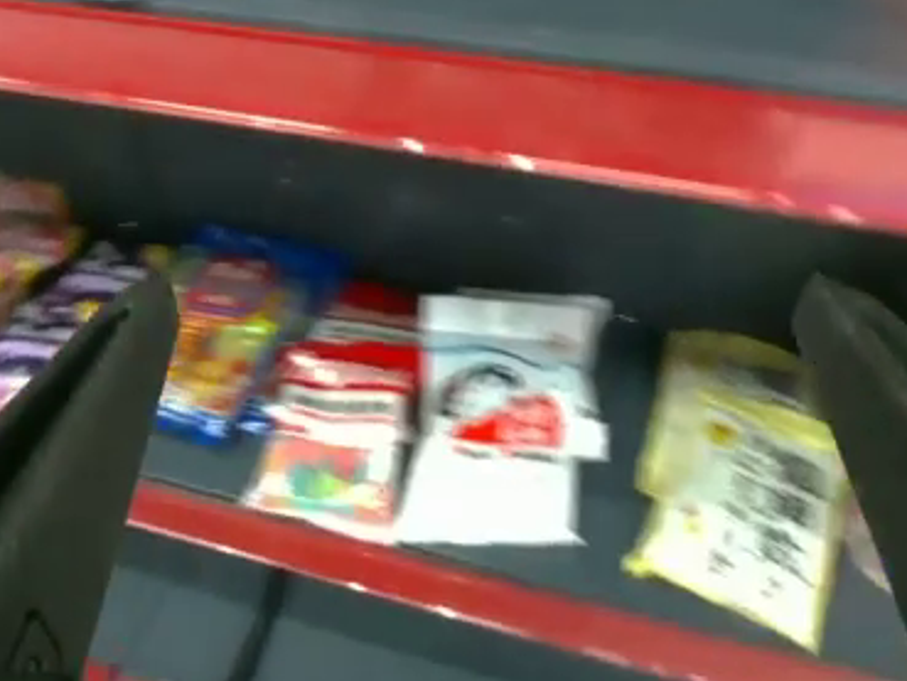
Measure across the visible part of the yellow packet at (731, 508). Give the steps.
Actual size ≈ 13.0 cm
Endpoints: (667, 489), (839, 540)
Size in pixels = √((839 - 667)² + (540 - 489)²) = 179 px
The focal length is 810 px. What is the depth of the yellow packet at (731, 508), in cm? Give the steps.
Distance = focal length · actual size / size in pixels = 810 · 13.0 / 179 = 58.8 cm
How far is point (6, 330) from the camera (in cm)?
79.5
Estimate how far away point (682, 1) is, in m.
0.35
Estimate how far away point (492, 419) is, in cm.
66.2
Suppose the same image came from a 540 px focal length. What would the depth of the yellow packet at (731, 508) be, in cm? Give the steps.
Distance = focal length · actual size / size in pixels = 540 · 13.0 / 179 = 39.2 cm
